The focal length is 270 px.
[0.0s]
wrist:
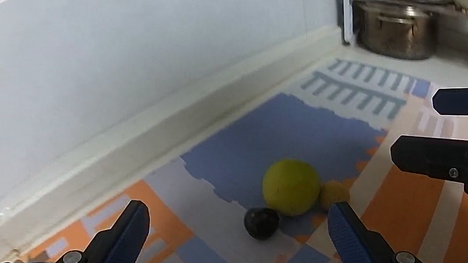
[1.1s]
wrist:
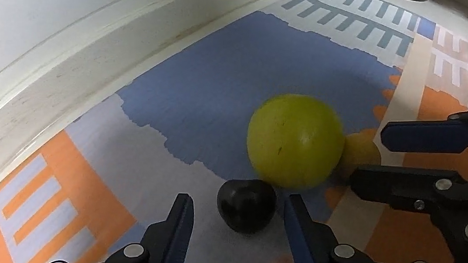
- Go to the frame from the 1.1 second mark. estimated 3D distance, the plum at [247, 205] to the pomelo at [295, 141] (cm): 3.6
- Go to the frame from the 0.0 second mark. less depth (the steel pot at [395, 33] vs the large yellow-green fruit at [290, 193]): large yellow-green fruit
